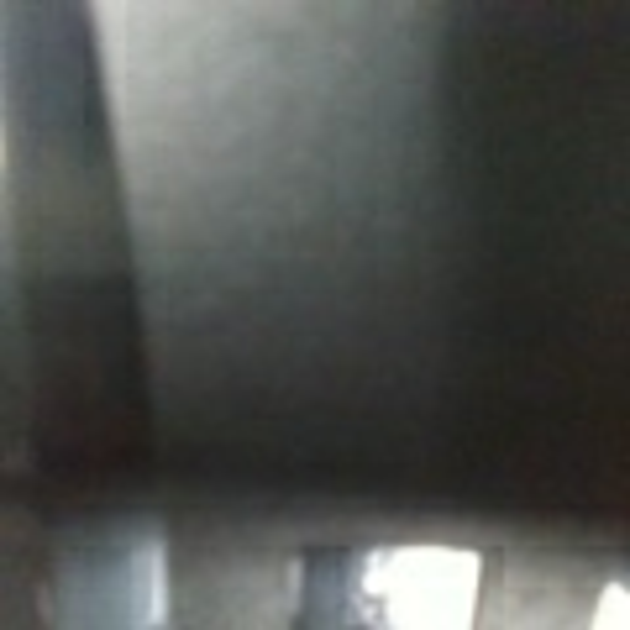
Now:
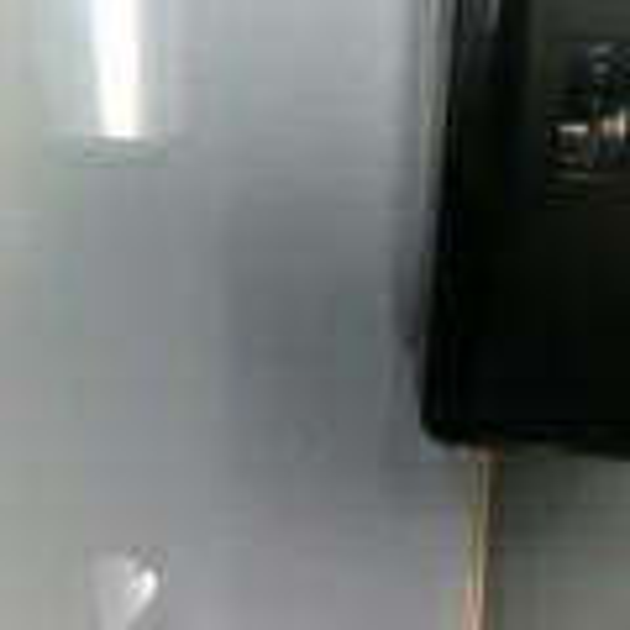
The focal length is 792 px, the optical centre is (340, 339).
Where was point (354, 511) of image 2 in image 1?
out of view
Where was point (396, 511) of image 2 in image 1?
out of view
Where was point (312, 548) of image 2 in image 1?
out of view
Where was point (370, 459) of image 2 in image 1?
out of view
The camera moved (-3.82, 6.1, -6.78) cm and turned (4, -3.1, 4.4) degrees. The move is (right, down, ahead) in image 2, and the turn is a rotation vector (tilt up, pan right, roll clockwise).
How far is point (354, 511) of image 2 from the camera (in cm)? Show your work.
In image 1: out of view, so can't triangulate
Depth by eye ≈ 19.2 cm
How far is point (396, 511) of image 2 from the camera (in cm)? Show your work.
In image 1: out of view, so can't triangulate
Depth by eye ≈ 19.1 cm
